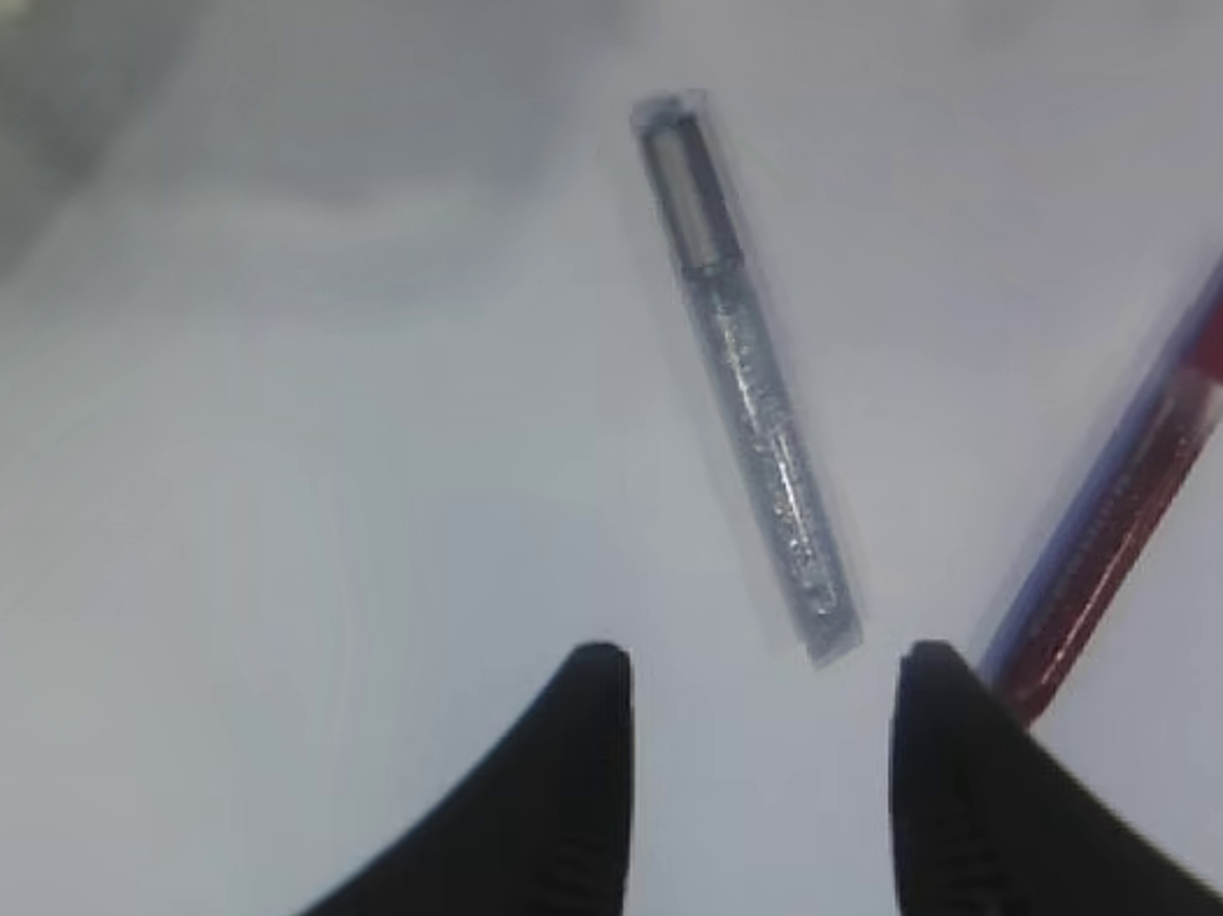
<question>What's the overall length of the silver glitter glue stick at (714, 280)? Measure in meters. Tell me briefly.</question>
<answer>Roughly 0.13 m at its longest.</answer>
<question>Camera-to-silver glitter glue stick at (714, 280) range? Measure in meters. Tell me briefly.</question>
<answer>Its depth is about 0.24 m.</answer>
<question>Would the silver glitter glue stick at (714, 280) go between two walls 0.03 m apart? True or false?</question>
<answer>True</answer>
